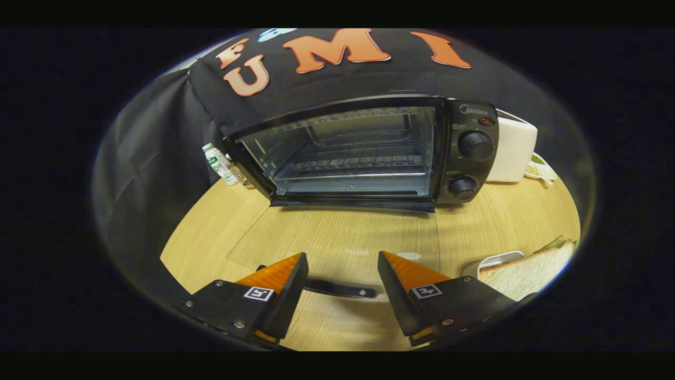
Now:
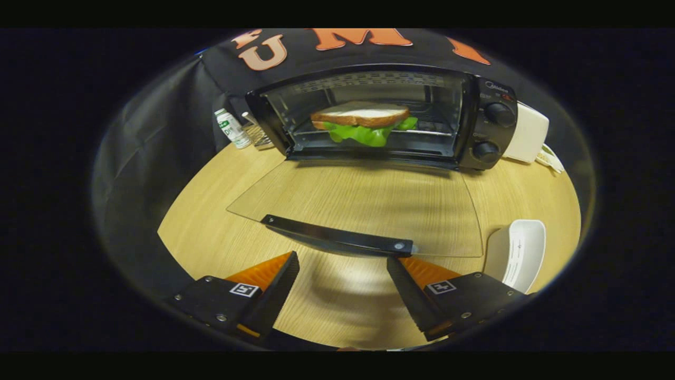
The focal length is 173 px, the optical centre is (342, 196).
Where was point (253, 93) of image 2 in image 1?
[229, 139]
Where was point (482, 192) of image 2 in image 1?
[461, 226]
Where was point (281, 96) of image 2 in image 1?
[258, 139]
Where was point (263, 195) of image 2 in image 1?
[252, 238]
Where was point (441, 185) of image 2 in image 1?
[418, 225]
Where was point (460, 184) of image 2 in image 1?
[437, 222]
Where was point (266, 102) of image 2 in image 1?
[242, 149]
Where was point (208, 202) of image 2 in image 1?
[203, 239]
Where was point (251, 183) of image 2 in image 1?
[241, 224]
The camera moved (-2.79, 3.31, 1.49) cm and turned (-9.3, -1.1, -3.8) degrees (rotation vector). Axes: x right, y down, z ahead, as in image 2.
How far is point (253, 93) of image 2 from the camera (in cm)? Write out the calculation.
Match in image 1: (229, 139)
Lens distortion: too large to triangulate
Estimated depth ~ 18.1 cm
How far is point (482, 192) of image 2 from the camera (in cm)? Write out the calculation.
Match in image 1: (461, 226)
Lens distortion: too large to triangulate
Estimated depth ~ 18.0 cm
